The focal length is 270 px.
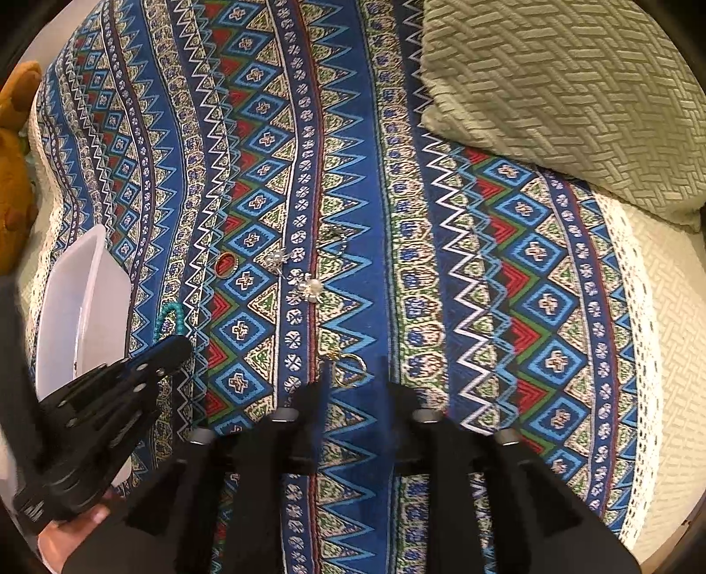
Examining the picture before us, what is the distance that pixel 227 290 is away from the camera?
7.65 inches

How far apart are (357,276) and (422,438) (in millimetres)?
116

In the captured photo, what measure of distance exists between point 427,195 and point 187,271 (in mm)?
210

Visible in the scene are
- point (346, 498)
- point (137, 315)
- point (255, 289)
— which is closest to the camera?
point (346, 498)

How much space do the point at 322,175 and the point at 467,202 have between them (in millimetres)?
117

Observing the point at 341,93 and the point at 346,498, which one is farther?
the point at 341,93

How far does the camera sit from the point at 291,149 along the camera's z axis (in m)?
0.225

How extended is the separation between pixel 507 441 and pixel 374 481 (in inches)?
3.99

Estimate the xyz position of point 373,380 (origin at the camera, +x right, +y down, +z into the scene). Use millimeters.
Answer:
(13, 50, 153)

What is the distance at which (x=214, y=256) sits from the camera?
8.16 inches

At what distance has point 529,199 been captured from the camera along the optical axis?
0.540ft

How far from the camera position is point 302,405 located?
92mm

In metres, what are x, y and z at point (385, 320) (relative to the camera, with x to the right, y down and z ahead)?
(0.021, 0.016, 0.162)

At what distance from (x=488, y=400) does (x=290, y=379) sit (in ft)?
0.398

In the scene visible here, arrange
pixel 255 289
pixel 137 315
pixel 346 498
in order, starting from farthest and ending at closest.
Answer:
pixel 137 315
pixel 255 289
pixel 346 498

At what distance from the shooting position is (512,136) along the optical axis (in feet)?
0.524

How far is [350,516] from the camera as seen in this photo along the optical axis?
126 mm

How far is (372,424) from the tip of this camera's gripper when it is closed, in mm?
43

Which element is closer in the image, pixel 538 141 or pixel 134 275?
pixel 538 141

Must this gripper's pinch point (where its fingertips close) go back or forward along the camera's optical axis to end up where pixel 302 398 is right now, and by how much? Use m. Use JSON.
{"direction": "back", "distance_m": 0.033}

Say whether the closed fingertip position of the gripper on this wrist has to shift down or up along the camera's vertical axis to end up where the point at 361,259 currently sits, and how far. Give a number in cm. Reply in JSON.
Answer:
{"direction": "up", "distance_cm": 5.9}

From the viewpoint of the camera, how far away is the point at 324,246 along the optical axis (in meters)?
0.186

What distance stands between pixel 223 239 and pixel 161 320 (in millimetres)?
95

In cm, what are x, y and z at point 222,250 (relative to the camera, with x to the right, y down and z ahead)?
(-10.8, -3.6, 20.7)

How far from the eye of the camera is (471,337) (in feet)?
0.485

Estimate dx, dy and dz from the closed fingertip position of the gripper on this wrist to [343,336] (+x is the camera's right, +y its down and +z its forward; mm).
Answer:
(-6, -11, 36)
